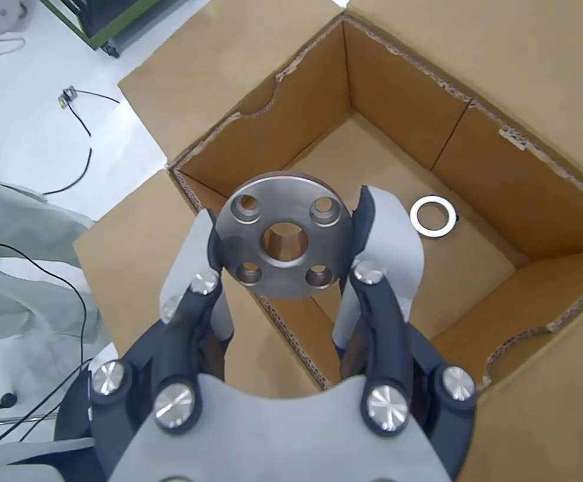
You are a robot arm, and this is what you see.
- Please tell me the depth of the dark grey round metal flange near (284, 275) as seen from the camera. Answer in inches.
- 4.7 inches
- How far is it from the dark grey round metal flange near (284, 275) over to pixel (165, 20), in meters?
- 1.887 meters
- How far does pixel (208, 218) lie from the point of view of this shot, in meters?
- 0.114 meters
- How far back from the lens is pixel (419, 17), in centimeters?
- 20.8 centimeters
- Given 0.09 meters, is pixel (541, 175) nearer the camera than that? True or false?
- false
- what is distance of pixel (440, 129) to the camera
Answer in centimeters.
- 26.1 centimeters
